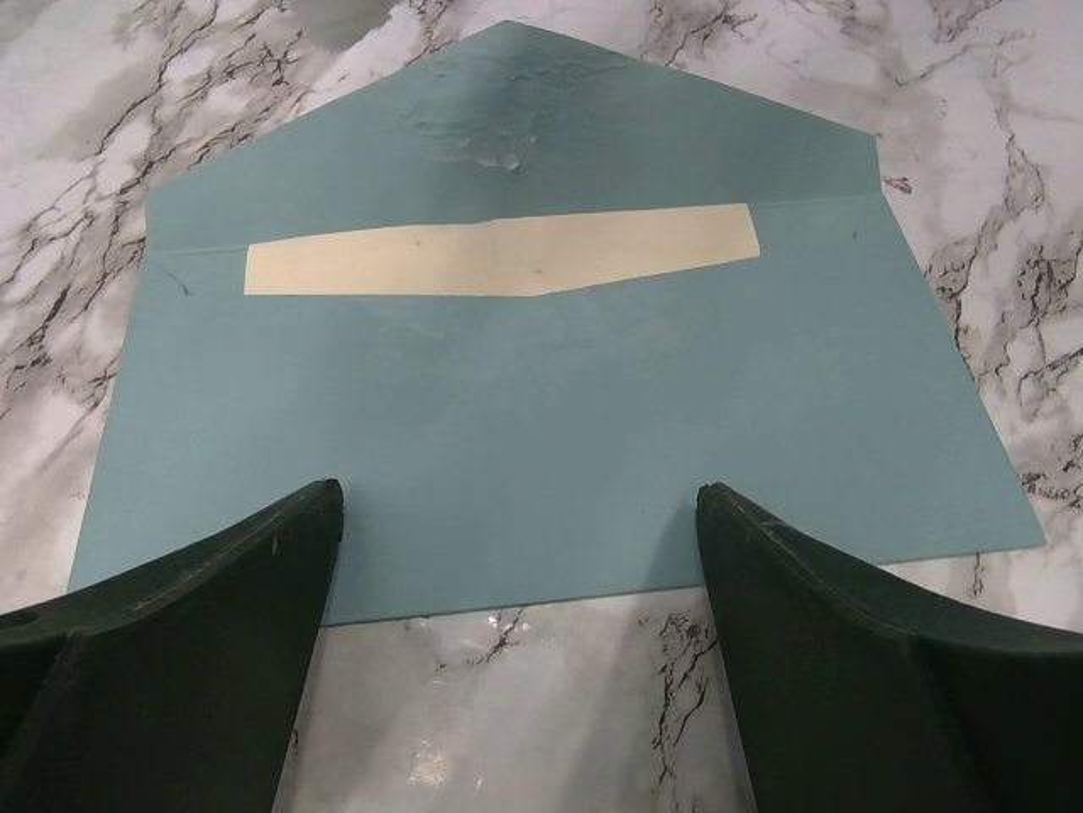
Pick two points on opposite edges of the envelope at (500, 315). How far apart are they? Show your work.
Actual size ≈ 22.1 cm
Endpoints: (123, 357), (918, 269)
Apparent size = √((918 − 123)² + (357 − 269)²) = 800 px
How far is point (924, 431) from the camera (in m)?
0.163
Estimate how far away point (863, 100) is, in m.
0.223
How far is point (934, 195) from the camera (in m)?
0.202
